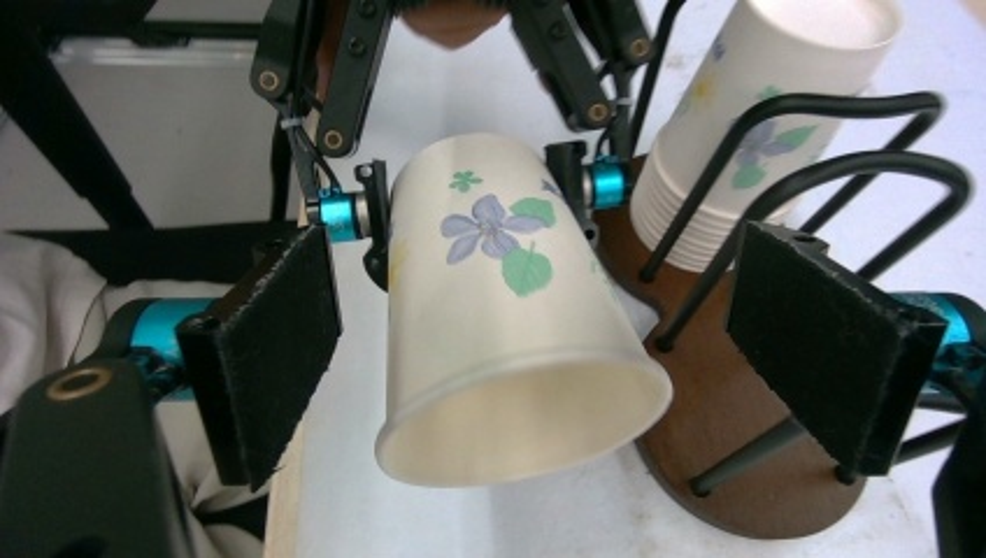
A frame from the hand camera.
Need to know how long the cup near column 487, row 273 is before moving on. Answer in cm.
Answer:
Approx. 8.4 cm.
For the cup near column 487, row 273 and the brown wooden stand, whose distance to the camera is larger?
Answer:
The brown wooden stand.
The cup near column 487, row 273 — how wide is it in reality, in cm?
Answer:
Approx. 5.3 cm.
